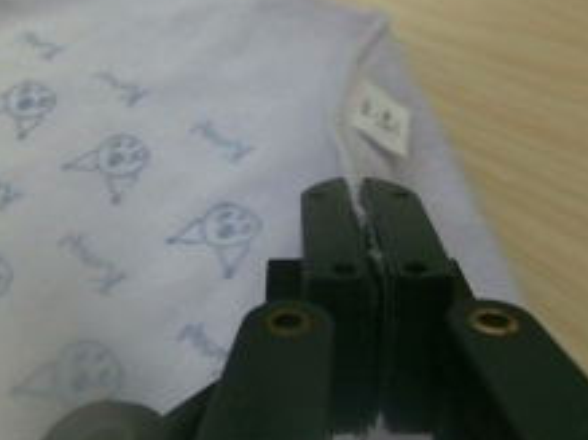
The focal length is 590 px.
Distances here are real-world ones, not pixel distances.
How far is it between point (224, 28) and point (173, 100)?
4.3 cm

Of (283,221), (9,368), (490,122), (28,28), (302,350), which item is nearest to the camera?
(302,350)

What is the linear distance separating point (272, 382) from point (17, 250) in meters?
0.14

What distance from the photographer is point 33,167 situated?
19.9cm

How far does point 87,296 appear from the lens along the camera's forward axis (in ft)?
0.55

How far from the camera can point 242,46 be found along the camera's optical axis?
23.0 centimetres

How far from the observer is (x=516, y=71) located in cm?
22.1

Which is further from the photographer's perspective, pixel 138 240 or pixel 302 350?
pixel 138 240

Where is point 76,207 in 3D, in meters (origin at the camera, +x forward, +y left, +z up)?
(0.188, 0.070, 0.004)

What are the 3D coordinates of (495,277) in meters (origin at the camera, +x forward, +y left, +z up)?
(0.166, -0.057, -0.016)

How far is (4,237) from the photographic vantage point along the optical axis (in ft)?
0.60

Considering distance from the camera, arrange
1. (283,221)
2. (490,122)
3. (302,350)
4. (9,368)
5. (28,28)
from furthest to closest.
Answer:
(28,28) → (490,122) → (283,221) → (9,368) → (302,350)

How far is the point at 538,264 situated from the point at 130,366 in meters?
0.12

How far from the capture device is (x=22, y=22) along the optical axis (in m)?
0.25

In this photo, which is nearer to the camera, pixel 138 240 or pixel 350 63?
pixel 138 240

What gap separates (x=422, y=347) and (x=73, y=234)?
13.5 centimetres

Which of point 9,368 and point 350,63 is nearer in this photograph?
point 9,368

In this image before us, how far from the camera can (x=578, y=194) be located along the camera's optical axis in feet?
0.61

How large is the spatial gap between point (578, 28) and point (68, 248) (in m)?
0.21

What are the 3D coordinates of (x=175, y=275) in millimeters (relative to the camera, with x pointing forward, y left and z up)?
(171, 34, -16)

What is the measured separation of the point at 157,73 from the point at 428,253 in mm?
171

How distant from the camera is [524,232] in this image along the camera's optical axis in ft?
0.59

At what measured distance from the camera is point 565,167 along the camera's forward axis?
193 millimetres
